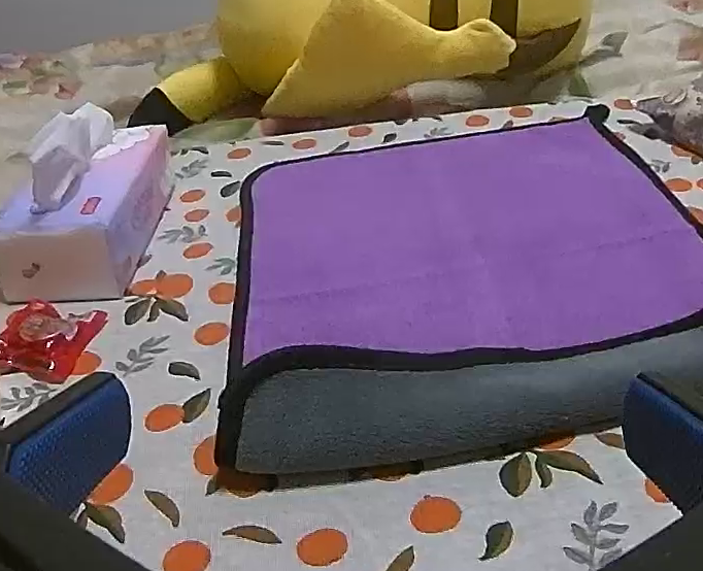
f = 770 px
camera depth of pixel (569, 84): 752 millimetres
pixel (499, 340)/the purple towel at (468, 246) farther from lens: the purple towel at (468, 246)
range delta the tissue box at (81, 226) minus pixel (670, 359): 102 millimetres
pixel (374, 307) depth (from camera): 434 millimetres
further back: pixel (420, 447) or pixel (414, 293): pixel (414, 293)
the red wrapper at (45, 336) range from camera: 423 millimetres
